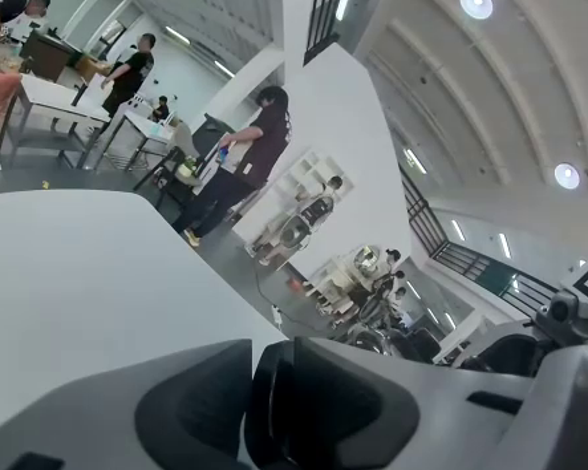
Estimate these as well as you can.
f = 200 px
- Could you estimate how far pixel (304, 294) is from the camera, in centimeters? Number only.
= 359.2
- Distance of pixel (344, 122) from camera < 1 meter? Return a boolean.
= False
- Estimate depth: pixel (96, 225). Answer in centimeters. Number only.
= 26.0
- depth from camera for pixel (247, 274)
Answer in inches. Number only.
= 95.5
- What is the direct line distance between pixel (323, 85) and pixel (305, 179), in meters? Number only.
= 1.871
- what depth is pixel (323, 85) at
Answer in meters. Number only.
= 3.289
